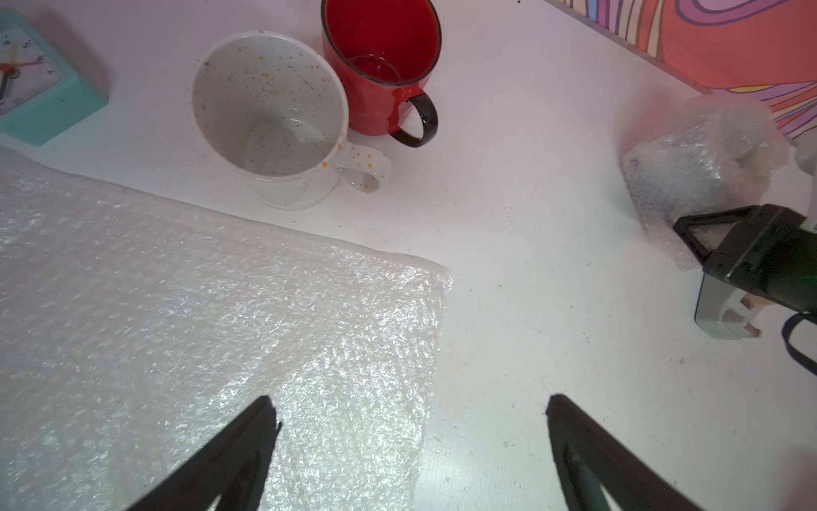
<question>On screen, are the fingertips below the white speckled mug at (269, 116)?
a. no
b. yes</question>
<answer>b</answer>
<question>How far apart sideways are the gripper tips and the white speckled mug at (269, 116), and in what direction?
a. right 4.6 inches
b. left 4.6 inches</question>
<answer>b</answer>
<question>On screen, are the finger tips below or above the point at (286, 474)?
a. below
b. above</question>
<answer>b</answer>
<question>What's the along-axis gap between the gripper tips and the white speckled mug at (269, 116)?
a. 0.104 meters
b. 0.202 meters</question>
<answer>b</answer>
